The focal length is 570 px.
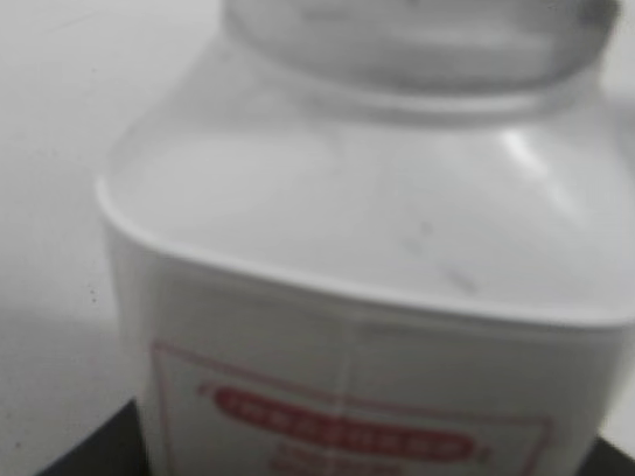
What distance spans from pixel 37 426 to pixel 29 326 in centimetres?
3.2

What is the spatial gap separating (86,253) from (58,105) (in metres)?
0.087

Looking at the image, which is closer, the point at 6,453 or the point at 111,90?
the point at 6,453

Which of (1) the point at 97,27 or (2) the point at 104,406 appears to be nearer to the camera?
(2) the point at 104,406

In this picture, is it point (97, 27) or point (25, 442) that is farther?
point (97, 27)

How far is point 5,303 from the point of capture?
174mm

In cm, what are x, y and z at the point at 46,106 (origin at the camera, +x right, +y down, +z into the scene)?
(-11.3, -5.5, 24.1)

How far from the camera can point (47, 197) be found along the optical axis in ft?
0.675

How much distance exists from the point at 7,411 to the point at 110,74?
6.52 inches

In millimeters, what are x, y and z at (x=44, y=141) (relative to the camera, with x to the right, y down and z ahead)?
(-106, -38, 226)

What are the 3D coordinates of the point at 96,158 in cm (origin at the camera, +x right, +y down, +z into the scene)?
(-8.6, -3.1, 22.4)

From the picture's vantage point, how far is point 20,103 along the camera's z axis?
0.789 feet

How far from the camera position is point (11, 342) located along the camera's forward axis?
16.6 centimetres

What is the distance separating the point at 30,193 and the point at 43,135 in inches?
1.31

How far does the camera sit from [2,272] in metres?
0.182

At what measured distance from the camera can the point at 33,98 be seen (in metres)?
0.244

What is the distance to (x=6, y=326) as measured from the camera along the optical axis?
0.556ft

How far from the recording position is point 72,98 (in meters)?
0.248

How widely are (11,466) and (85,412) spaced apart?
0.020 m

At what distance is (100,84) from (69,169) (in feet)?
0.196

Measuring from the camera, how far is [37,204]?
0.666ft
